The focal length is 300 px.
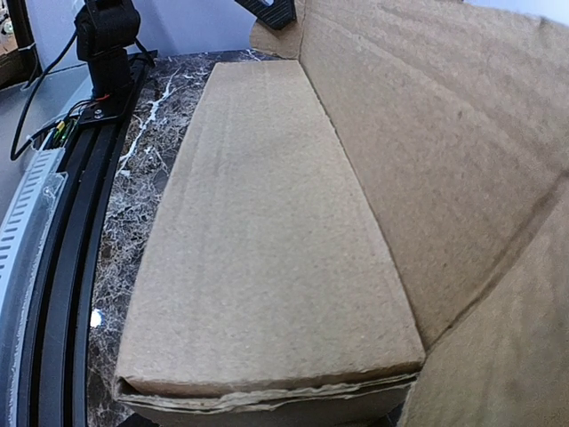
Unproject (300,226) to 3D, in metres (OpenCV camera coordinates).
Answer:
(0.005, 0.003, 0.067)

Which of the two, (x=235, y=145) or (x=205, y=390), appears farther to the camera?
(x=235, y=145)

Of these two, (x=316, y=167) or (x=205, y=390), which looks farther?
(x=316, y=167)

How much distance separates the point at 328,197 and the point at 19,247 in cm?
28.1

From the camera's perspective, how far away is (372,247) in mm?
63

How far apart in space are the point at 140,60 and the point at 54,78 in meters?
0.204

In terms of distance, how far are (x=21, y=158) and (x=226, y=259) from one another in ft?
1.325

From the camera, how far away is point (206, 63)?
49.2 centimetres

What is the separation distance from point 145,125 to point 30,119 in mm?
235

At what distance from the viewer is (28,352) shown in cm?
15.2

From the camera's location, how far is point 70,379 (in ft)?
0.487

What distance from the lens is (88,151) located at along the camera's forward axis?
311 millimetres

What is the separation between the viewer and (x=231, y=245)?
0.062 meters

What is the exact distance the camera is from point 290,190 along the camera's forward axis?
0.249 ft

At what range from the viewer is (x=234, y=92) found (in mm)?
125

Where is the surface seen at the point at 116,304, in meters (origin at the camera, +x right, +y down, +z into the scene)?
(-0.113, 0.064, 0.189)

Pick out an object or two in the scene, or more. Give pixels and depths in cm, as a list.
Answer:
- box (267, 232): 6.5 cm

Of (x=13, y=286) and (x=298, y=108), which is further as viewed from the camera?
(x=13, y=286)
